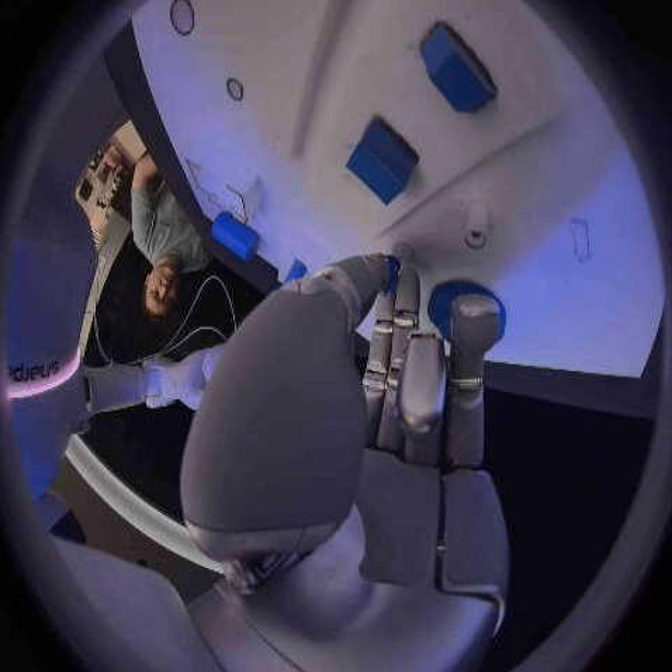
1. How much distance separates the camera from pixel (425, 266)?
12.2cm
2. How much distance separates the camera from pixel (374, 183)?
6.2cm
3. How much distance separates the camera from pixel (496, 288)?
9.3cm
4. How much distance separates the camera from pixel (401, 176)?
5.7cm
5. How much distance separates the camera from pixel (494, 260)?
8.1cm
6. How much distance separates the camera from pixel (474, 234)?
6.4cm
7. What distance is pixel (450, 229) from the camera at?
8.6cm
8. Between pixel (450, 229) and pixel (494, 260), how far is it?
2.9cm
